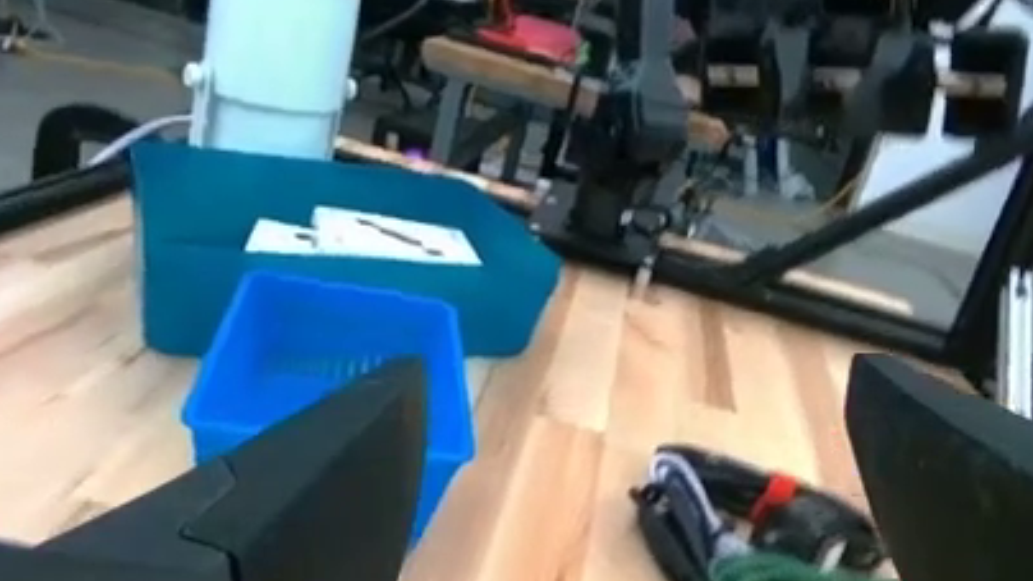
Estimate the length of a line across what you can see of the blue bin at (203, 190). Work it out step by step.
Actual size ≈ 25.6 cm
Edge pixels: (141, 249), (550, 252)
Size in pixels = √((550 − 141)² + (252 − 249)²) = 409 px
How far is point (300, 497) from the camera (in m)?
0.068
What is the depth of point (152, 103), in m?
3.593
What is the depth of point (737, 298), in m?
0.781
